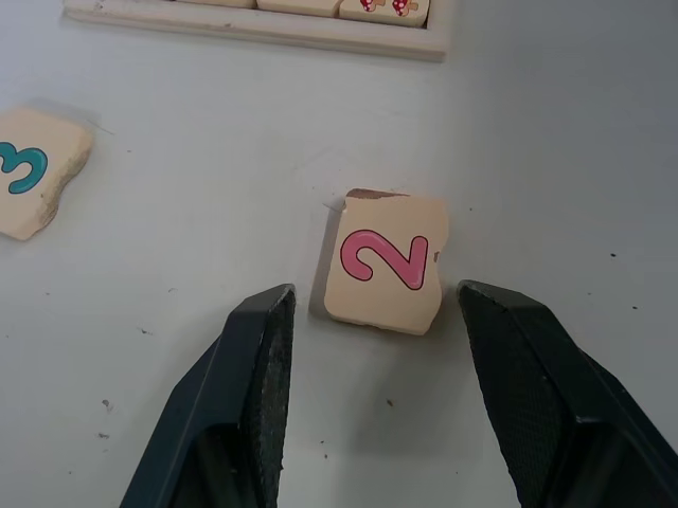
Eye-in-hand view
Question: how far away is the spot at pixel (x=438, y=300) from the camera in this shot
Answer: 99mm

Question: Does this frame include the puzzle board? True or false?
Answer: True

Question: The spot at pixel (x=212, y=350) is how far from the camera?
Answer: 69mm

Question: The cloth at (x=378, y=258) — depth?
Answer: Not in frame

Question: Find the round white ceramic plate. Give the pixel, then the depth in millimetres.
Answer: Not in this picture

